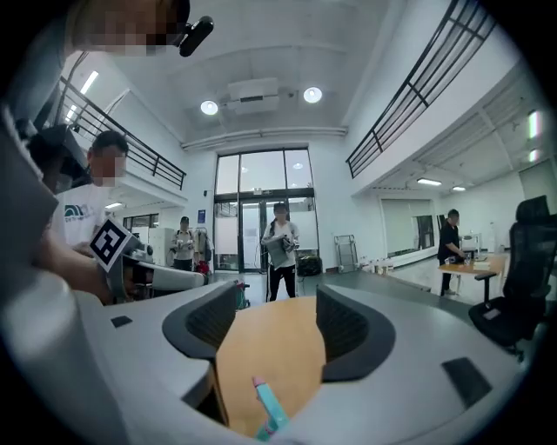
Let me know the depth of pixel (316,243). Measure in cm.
383.3
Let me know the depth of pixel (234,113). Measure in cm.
356.7
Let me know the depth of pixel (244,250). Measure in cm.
392.6
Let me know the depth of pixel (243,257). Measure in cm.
389.6
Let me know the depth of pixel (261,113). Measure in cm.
370.6
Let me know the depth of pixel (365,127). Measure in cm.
258.7
